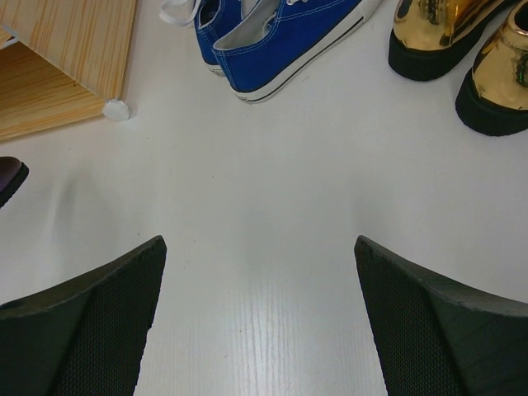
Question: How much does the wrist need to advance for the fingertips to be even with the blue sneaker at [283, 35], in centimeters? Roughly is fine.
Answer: Approx. 29cm.

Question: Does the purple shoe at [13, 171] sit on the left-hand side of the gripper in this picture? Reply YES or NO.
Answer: YES.

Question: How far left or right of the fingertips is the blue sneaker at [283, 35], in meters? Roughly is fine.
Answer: Right by 0.03m.

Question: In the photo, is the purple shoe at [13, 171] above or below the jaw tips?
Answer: Above.

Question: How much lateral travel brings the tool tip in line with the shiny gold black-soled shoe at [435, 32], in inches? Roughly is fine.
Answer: Right by 6in.

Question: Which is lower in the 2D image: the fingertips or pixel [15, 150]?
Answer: The fingertips.

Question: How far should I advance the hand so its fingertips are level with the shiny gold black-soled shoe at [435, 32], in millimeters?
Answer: Approx. 221mm.

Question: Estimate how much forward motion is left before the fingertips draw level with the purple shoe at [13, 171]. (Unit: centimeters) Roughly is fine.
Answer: Approx. 16cm.

